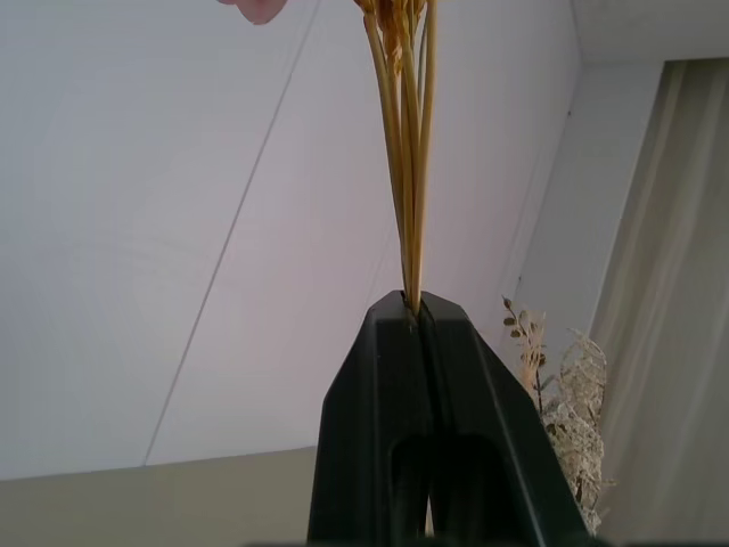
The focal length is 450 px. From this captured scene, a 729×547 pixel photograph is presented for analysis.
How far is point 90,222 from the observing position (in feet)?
1.645

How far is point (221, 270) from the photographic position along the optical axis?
0.657m

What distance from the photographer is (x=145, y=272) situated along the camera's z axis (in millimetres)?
566

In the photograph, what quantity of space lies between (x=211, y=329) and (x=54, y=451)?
0.776ft

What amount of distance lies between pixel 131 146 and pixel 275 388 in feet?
1.531

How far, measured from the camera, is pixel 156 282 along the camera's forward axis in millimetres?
582

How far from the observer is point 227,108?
1.970 feet

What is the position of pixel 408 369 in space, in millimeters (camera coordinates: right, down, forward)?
(7, 14, 68)

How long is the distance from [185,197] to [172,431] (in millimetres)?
340

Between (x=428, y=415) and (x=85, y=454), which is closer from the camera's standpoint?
(x=428, y=415)

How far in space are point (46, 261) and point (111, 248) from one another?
68 mm

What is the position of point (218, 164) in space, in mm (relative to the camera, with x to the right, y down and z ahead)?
(-199, -152, 612)

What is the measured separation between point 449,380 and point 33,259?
53.6 cm

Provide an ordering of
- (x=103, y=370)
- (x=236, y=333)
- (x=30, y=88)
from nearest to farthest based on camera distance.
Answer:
(x=30, y=88) < (x=103, y=370) < (x=236, y=333)

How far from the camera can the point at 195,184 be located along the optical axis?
591 millimetres

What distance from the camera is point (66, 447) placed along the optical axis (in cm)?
53.9

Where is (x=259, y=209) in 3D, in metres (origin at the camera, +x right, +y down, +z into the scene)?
(-0.159, -0.101, 0.683)

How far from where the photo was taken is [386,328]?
7.6 centimetres

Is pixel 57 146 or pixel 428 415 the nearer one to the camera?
pixel 428 415

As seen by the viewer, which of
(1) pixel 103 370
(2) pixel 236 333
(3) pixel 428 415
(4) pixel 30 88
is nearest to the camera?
(3) pixel 428 415

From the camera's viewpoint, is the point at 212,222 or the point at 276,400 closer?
the point at 212,222

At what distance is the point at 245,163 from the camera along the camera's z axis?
646 millimetres
